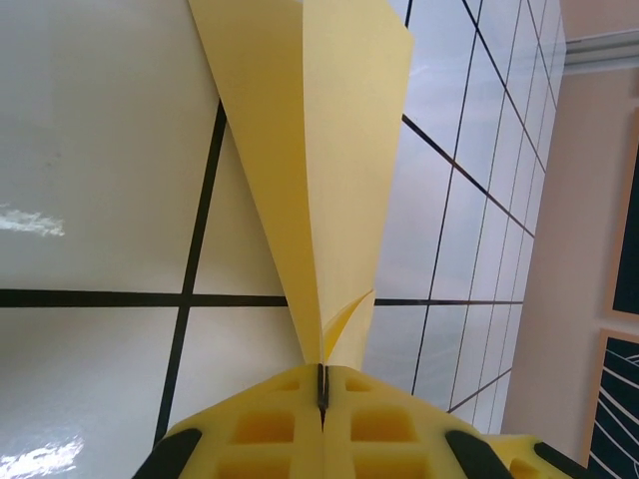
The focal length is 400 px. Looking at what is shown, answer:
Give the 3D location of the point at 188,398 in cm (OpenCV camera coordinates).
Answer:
(-4.1, 4.9, 12.3)

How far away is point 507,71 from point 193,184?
35.2 cm

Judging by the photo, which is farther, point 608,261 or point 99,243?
point 608,261

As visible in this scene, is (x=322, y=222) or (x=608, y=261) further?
(x=608, y=261)

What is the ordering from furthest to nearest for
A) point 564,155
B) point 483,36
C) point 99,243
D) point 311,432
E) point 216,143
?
point 564,155
point 483,36
point 216,143
point 99,243
point 311,432

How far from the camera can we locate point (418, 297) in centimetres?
26.2

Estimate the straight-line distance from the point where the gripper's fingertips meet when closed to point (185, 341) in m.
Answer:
0.05

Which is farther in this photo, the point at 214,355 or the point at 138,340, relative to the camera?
the point at 214,355

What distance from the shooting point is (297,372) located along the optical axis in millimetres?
85

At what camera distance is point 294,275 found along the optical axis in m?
0.14

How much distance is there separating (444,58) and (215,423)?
0.25 m

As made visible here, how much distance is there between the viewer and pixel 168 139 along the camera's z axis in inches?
4.19

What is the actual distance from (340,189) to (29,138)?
0.346ft

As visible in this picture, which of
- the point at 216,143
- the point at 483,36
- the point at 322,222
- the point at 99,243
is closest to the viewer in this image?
the point at 99,243

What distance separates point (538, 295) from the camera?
0.64 meters

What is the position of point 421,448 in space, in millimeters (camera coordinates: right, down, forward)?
(16, 31, 59)

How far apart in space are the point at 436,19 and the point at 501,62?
0.15 m

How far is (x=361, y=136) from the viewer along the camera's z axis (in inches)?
6.75

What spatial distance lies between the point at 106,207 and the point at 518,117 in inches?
16.95

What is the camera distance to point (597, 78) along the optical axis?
2.089ft

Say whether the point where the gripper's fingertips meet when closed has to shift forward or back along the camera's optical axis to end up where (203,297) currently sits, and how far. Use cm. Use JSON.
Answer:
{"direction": "forward", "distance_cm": 2.9}

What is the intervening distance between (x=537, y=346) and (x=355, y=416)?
0.67 meters

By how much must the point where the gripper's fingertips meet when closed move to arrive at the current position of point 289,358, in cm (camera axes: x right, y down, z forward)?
(-1.3, 1.3, 6.7)

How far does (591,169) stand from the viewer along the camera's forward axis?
0.62 m

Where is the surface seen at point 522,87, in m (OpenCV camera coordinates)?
(0.216, -0.163, 0.412)

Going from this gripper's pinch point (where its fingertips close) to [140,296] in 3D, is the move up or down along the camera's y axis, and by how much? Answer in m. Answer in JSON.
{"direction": "up", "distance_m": 0.019}

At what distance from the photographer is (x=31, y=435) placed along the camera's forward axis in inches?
3.53
